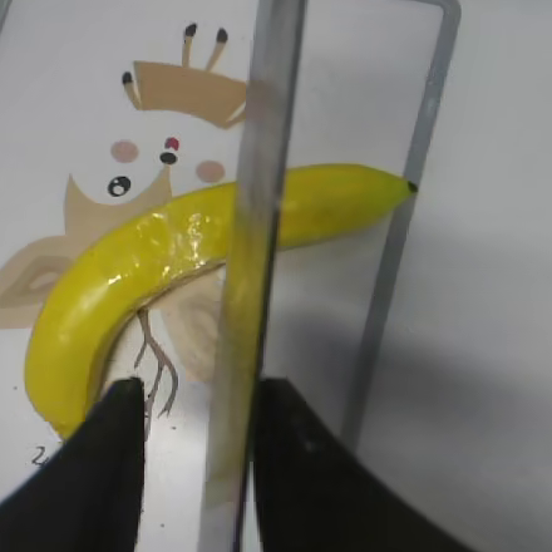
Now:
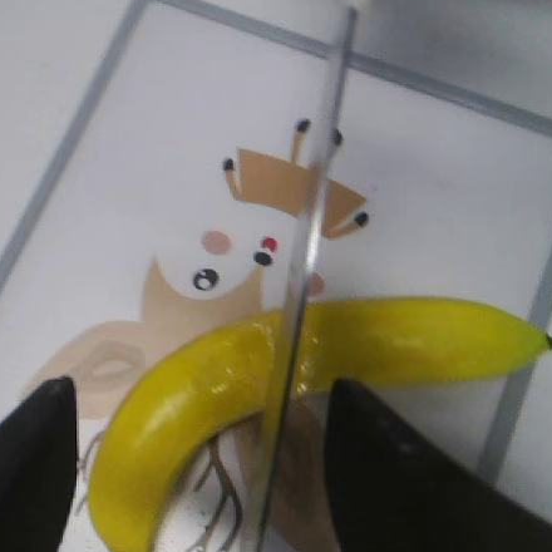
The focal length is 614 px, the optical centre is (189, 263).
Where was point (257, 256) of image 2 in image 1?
[163, 157]
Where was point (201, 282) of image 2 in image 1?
[115, 190]
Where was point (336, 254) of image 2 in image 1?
[233, 142]
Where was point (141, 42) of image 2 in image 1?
out of view
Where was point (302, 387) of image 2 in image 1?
[209, 262]
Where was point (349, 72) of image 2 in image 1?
out of view
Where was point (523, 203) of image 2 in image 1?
[393, 70]
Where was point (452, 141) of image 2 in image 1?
[325, 21]
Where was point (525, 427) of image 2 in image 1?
[412, 269]
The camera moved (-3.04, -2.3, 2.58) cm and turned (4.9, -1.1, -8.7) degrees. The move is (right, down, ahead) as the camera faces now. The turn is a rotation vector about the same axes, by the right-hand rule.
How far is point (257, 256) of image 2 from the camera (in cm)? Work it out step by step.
Match in image 1: (163, 157)
Lens distortion: small
With the camera's turn undone = (163, 157) rotated by (-4.9, 1.1, 8.7) degrees = (187, 208)
Disparity in x = 187 - 257 = -70 px
Pixels from centre = 187 - 189 = -2 px
Depth = (focal length * move right - pixels from centre * move ahead) / disparity = (614 * (-3.04) - (-2) * 2.58) / (-70) = (-1866.56 - (-5.16)) / (-70) = -1861.4 / (-70) = 26.6 cm
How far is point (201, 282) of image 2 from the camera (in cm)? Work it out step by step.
Match in image 1: (115, 190)
Lens distortion: small
With the camera's turn undone = (115, 190) rotated by (-4.9, 1.1, 8.7) degrees = (135, 233)
Disparity in x = 135 - 201 = -66 px
Pixels from centre = 135 - 189 = -54 px
Depth = (focal length * move right - pixels from centre * move ahead) / disparity = (614 * (-3.04) - (-54) * 2.58) / (-66) = (-1866.56 - (-139.32)) / (-66) = -1727.24 / (-66) = 26.2 cm
